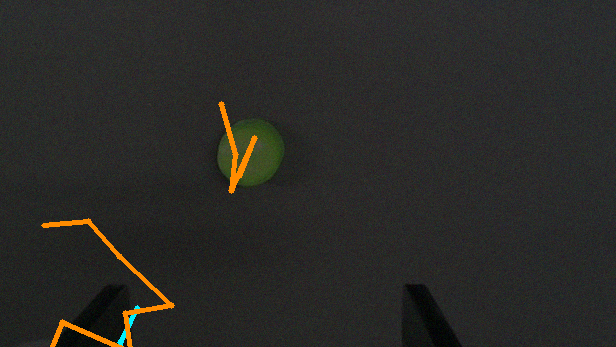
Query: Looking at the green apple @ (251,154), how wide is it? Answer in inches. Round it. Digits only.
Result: 3
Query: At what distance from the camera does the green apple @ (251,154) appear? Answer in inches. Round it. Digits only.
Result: 20
